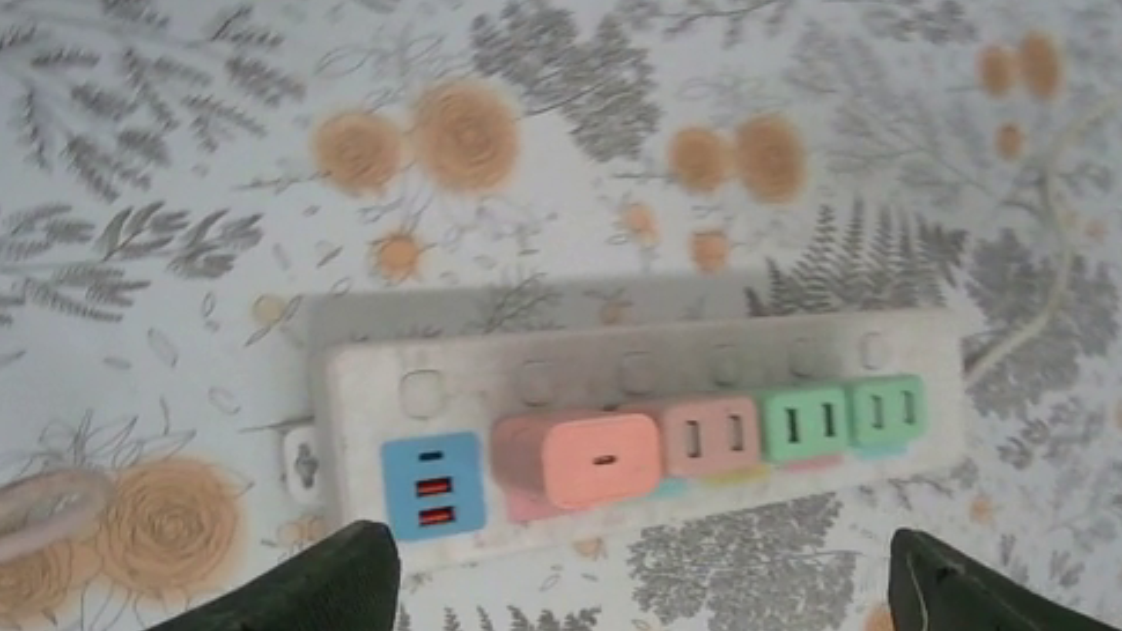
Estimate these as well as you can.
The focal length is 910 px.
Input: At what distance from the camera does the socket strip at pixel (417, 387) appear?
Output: 30.1 cm.
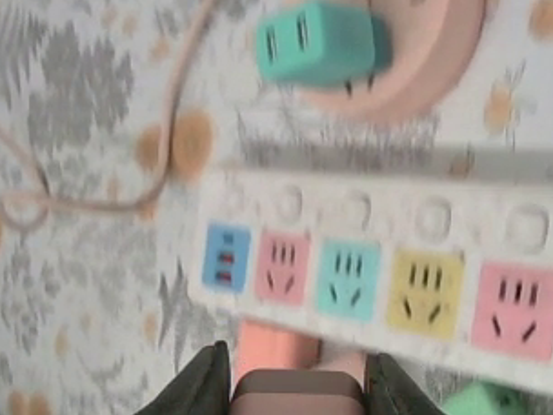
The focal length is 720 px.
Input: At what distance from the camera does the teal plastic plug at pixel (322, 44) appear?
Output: 28.4 cm.
